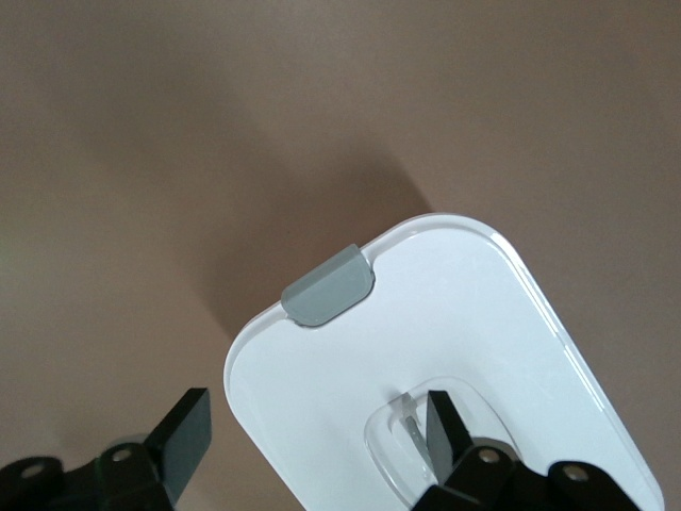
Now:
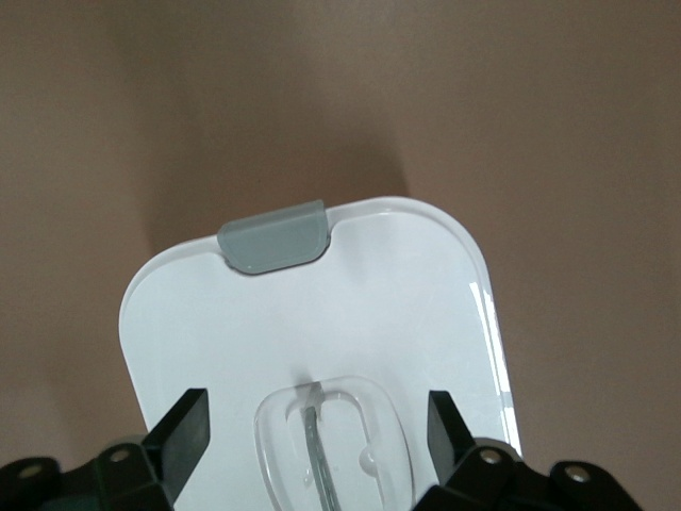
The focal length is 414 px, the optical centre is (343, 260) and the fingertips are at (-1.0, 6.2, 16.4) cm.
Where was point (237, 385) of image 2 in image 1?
[341, 418]
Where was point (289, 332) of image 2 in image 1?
[368, 360]
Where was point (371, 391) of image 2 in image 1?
[454, 384]
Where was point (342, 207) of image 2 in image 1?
[373, 243]
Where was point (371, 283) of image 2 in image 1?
[422, 297]
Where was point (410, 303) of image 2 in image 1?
[460, 302]
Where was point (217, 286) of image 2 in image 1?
[297, 344]
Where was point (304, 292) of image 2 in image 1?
[368, 323]
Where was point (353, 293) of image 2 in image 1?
[409, 310]
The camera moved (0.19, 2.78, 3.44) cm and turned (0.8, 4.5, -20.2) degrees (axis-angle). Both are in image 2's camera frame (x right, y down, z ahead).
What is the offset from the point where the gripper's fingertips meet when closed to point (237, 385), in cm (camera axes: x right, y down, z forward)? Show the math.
Match in image 1: (341, 418)
Lens distortion: small
Corrected for the turn = (341, 418) rotated by (-0.8, -4.5, 20.2) degrees = (253, 410)
Parallax in y = 410 - 385 = 25 px
Pixels from centre = 410 - 260 = 150 px
Depth = (focal length * move down - pixels from centre * move ahead) / parallax = (414 * 2.78 - 150 * 3.44) / 25 = (1150.92 - 516) / 25 = 634.92 / 25 = 25.4 cm
Right of the camera = (x - centre x) * depth / focal length = (237 - 343) * 25.4 / 414 = -6.5 cm
Down from the camera = (y - centre y) * depth / focal length = (385 - 260) * 25.4 / 414 = 7.7 cm
From the fingertips = (right, down, depth) - fingertips = (-6.5, 7.7, 25.4) - (-1.0, 6.2, 16.4) = (-5.5, 1.5, 9.0) cm
Is that point where the fingertips would close? no
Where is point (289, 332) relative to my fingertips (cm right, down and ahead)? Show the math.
Match in image 1: (368, 360)
Lens distortion: small
Corrected for the turn = (368, 360) rotated by (-0.8, -4.5, 20.2) degrees = (299, 363)
Parallax in y = 363 - 332 = 31 px
Pixels from centre = 363 - 260 = 103 px
Depth = (focal length * move down - pixels from centre * move ahead) / parallax = (414 * 2.78 - 103 * 3.44) / 31 = (1150.92 - 354.32) / 31 = 796.6 / 31 = 25.7 cm
Right of the camera = (x - centre x) * depth / focal length = (289 - 343) * 25.7 / 414 = -3.4 cm
Down from the camera = (y - centre y) * depth / focal length = (332 - 260) * 25.7 / 414 = 4.5 cm
From the fingertips = (right, down, depth) - fingertips = (-3.4, 4.5, 25.7) - (-1.0, 6.2, 16.4) = (-2.4, -1.7, 9.3) cm
Is that point where the fingertips would close? no
